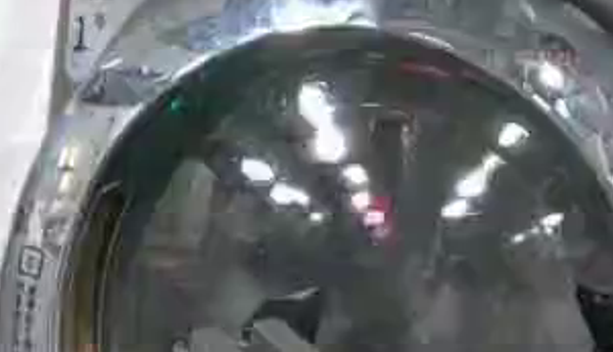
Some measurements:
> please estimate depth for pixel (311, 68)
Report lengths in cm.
54.5
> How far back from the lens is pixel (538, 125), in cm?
46.0
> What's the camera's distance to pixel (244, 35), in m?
0.538
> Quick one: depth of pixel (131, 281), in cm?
62.9
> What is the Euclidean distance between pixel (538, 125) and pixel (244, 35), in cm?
23.6
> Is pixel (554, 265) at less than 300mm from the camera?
no
